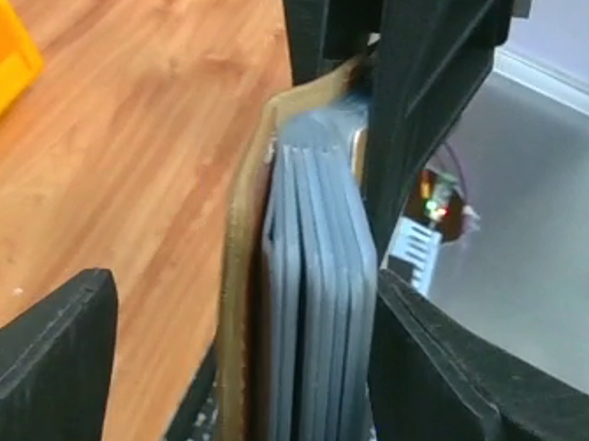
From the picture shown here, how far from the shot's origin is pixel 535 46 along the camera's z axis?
896 mm

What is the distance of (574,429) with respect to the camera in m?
0.069

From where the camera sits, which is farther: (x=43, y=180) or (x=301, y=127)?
(x=43, y=180)

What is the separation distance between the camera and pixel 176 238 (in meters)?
0.596

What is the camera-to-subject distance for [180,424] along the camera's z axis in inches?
19.95

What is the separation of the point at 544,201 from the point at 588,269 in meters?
0.080

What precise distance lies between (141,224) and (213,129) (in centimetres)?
13.1

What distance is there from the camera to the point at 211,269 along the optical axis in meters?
0.588

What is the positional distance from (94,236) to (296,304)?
471mm

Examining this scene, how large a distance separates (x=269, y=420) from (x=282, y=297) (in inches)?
0.96

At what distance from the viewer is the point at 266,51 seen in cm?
77.4

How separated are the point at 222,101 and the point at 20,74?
190 millimetres

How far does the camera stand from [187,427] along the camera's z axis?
0.507 metres

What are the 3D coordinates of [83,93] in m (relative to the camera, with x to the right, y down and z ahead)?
(-0.188, -0.112, 0.655)

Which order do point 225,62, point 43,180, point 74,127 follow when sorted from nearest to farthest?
1. point 43,180
2. point 74,127
3. point 225,62

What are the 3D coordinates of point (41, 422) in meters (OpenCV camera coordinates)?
(-0.031, 0.024, 0.091)

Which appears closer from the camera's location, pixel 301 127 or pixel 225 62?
pixel 301 127

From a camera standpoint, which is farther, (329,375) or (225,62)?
(225,62)

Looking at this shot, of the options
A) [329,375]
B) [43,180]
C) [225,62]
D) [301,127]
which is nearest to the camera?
[329,375]

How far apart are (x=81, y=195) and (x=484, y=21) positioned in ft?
1.467

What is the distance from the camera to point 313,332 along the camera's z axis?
0.125 metres

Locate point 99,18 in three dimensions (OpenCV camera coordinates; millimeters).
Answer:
(-193, -199, 723)

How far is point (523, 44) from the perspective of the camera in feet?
2.953
